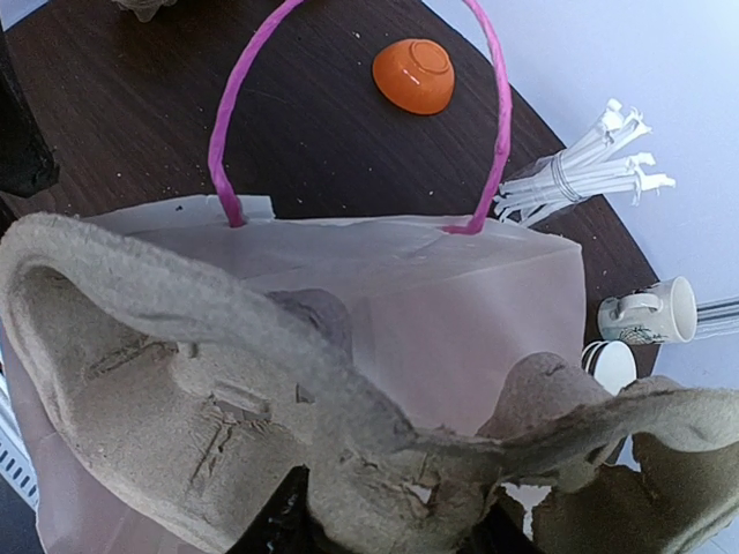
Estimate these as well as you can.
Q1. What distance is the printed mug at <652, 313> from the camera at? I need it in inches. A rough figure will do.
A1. 17

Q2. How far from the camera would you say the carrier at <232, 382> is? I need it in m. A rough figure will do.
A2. 0.11

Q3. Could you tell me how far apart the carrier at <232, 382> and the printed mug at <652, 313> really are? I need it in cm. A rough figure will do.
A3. 52

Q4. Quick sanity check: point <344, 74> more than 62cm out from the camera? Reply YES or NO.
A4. NO.

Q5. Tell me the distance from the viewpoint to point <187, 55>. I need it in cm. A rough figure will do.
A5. 38

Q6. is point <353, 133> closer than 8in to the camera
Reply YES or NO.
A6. NO.

